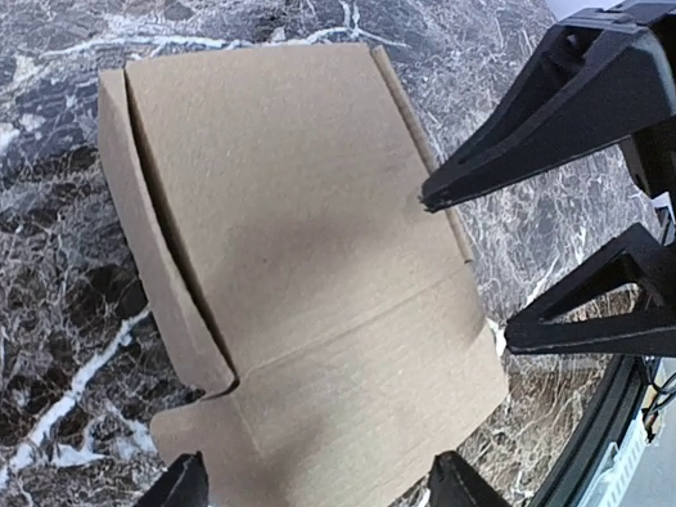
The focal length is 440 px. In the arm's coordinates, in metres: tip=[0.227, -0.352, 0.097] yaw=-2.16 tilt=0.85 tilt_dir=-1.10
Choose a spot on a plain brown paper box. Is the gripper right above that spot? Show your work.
Plain brown paper box: pixel (316, 301)
Spot straight below the gripper: (280, 459)
Offset right in the picture ~ 0.011 m
Offset up in the picture ~ 0.046 m
Picture right, in the arm's axes = (cos(yaw), sin(yaw)) = (cos(-2.16), sin(-2.16)) = (-0.556, -0.831)
Picture up, in the arm's axes = (-sin(yaw), cos(yaw)) = (0.831, -0.556)
Move = offset right * picture right + offset up * picture up = 0.011 * (-0.556, -0.831) + 0.046 * (0.831, -0.556) = (0.032, -0.035) m
Target = tip + move = (0.227, -0.352) + (0.032, -0.035) = (0.259, -0.387) m
Length of the move = sqrt(0.032**2 + (-0.035)**2) = 0.047 m
Lined up (within 0.02 m)? 0.047 >= 0.02, so no
